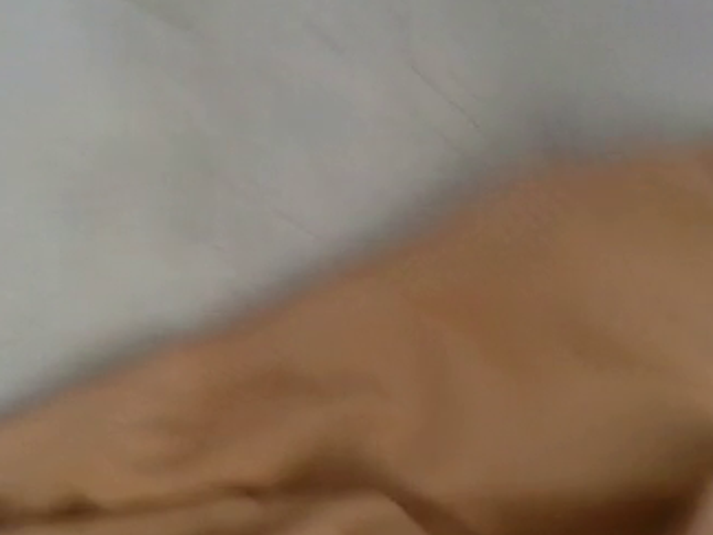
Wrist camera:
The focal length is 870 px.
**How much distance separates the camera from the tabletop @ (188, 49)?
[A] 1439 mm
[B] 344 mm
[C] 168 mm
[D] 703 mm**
[C] 168 mm

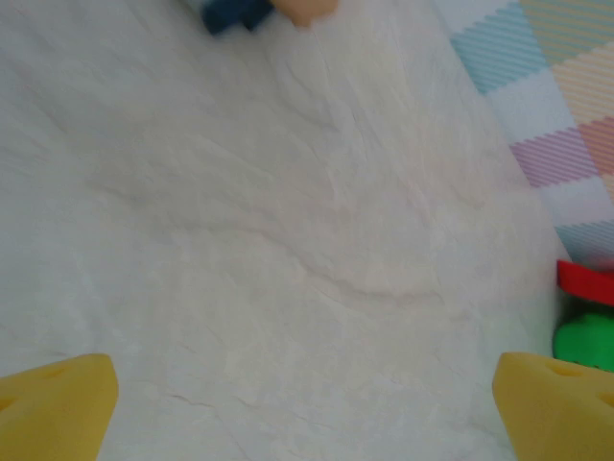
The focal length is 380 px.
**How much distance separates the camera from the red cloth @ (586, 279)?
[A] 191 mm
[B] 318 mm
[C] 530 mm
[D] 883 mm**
[C] 530 mm

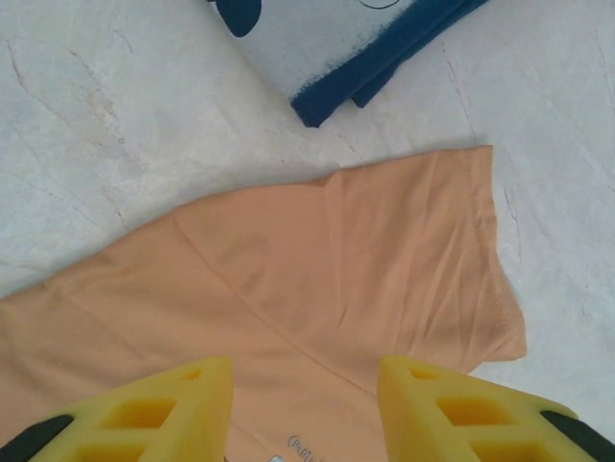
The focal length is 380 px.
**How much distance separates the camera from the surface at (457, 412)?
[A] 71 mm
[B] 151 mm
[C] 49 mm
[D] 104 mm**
[A] 71 mm

